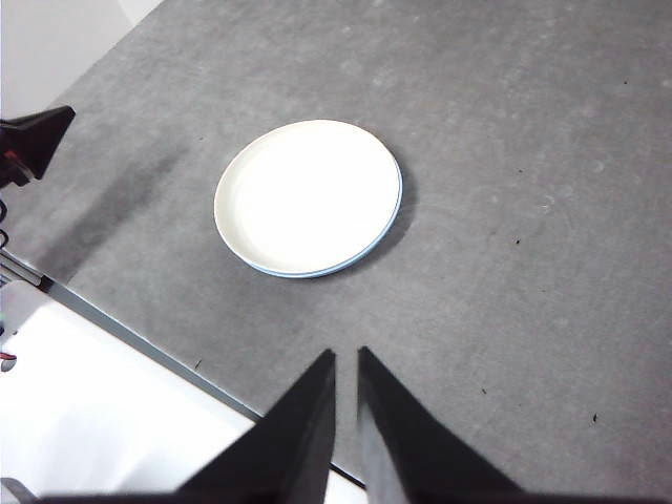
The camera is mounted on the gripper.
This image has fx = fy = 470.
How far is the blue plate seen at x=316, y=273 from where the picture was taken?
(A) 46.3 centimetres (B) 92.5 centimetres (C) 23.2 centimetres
A
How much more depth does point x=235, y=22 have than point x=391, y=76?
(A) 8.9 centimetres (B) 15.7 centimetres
B
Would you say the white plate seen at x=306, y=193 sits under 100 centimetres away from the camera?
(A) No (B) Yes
B
